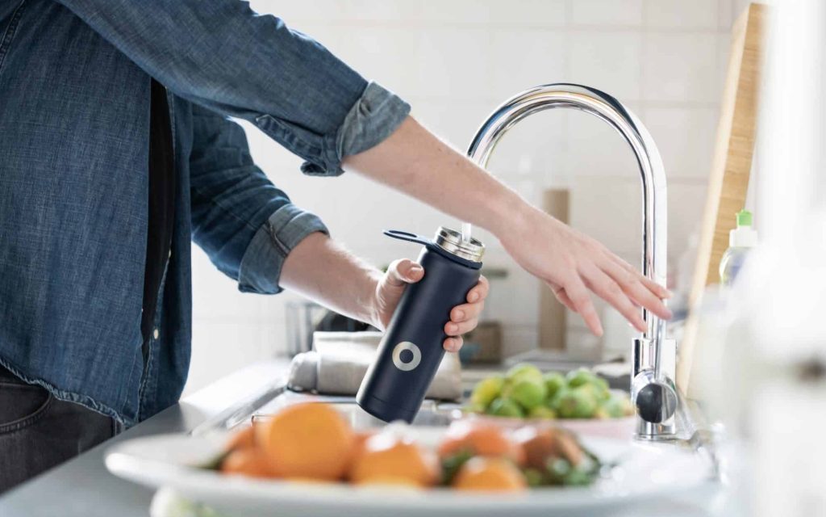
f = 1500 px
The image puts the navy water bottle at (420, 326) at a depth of 5.5 feet.
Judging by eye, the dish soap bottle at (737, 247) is 6.5 feet from the camera.
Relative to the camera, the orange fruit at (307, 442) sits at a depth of 4.0 feet.
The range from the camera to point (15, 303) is 5.9 feet.
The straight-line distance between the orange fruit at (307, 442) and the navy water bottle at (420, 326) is 1.5 feet.
